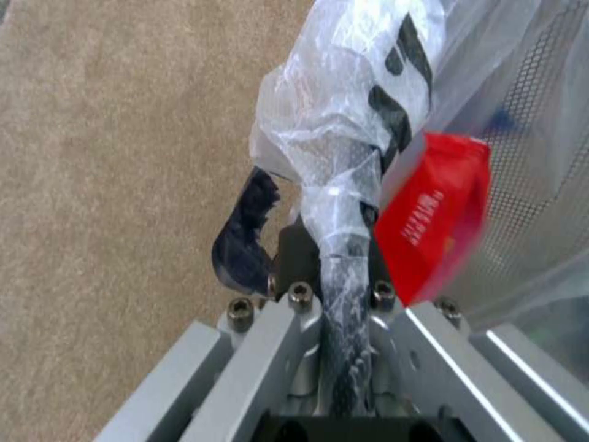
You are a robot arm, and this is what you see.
**Question:** What's the depth of the red wrapper at pixel (435,221) in this frame?
**Answer:** 166 millimetres.

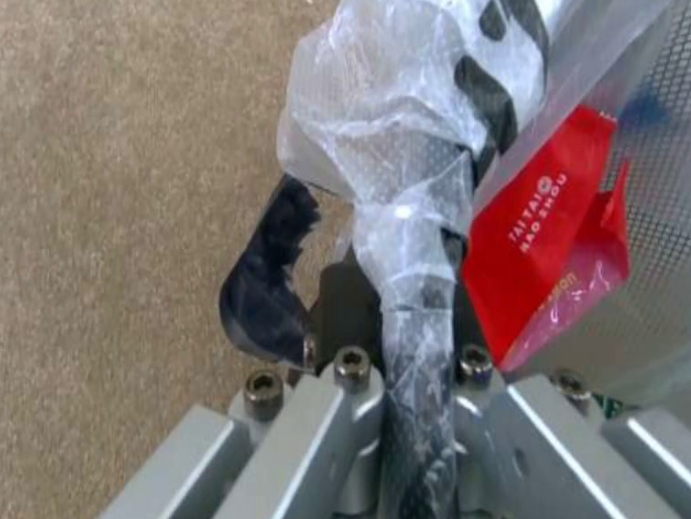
**Question:** What's the depth of the point at (164,243) in this frame?
**Answer:** 369 millimetres.

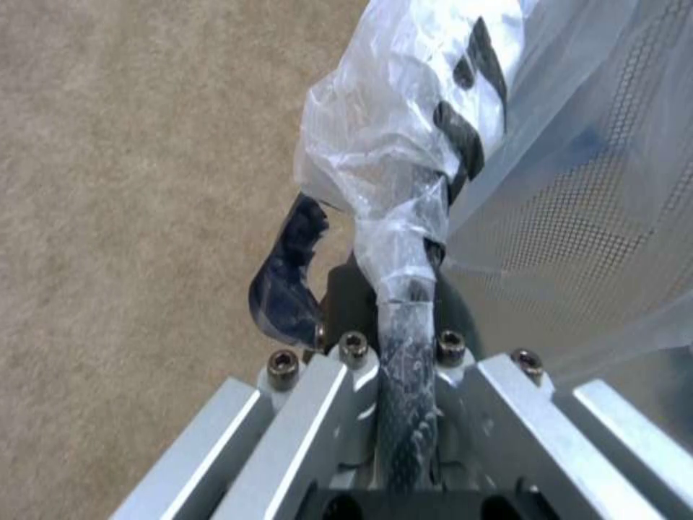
**Question:** What's the depth of the point at (195,293) in this frame?
**Answer:** 445 millimetres.

